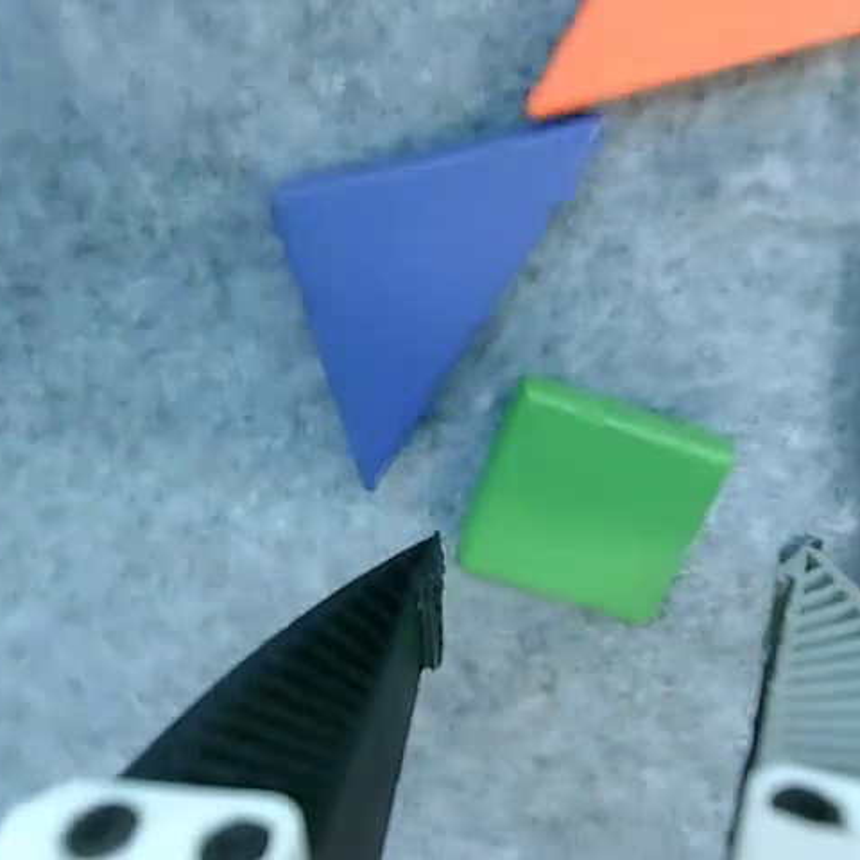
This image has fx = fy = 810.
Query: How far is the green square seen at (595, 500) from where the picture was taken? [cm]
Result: 12.8
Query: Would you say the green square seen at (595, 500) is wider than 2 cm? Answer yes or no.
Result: yes
